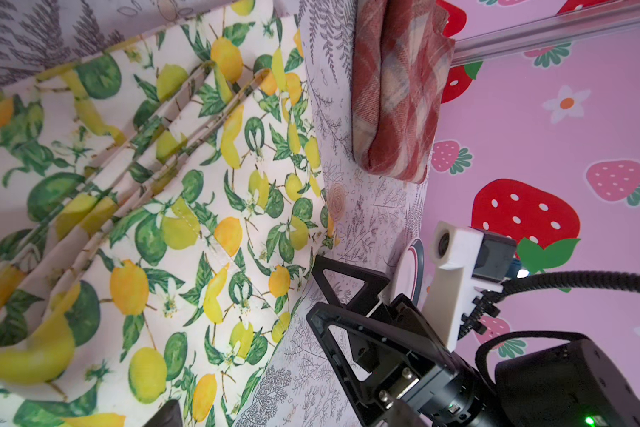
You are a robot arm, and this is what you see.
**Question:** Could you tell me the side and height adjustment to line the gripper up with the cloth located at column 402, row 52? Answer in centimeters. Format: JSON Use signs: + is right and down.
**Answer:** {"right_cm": 12.2, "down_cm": -12.7}

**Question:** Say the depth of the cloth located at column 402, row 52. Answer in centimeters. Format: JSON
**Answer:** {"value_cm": 29.1}

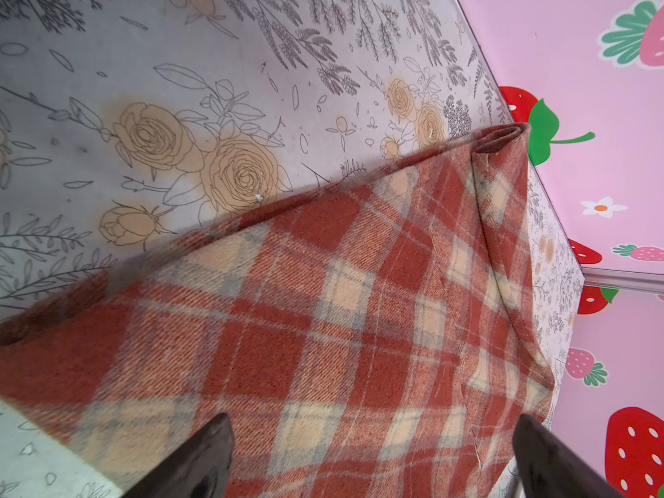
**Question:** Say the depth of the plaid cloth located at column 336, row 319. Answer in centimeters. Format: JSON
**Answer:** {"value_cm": 20.6}

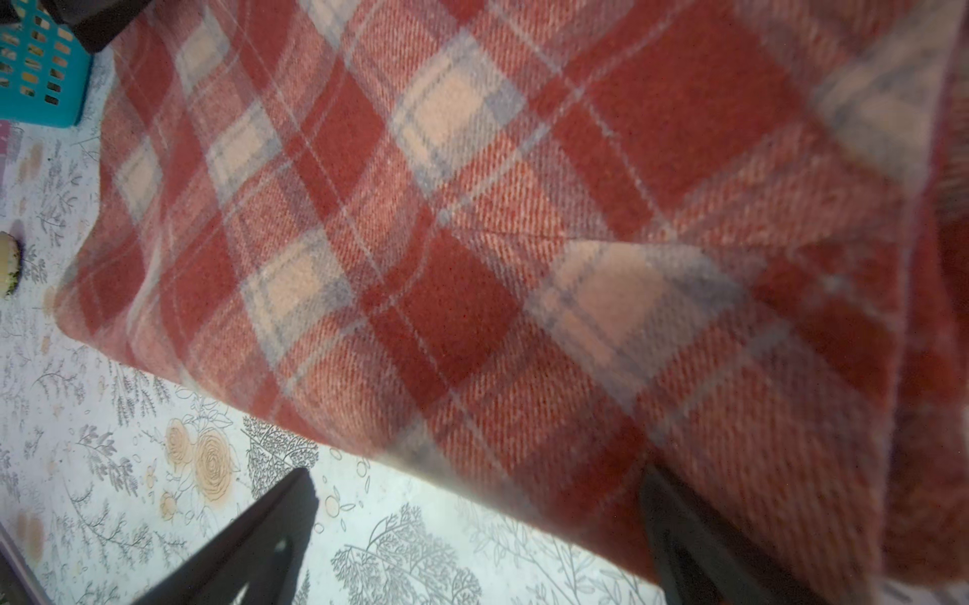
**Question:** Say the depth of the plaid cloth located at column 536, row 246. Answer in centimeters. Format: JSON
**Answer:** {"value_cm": 10.3}

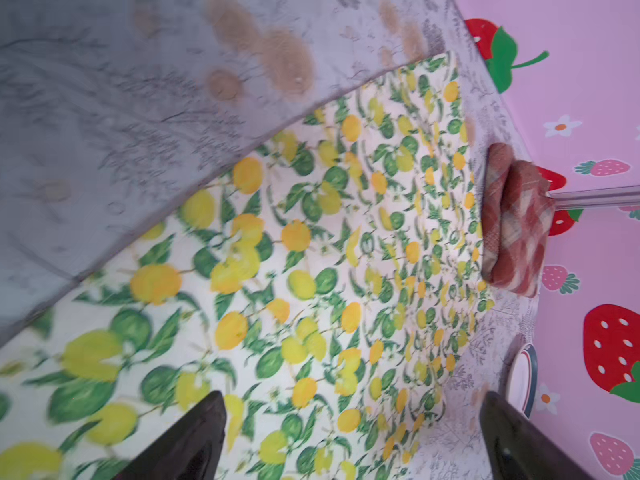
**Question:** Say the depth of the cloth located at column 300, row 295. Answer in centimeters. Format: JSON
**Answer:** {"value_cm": 21.8}

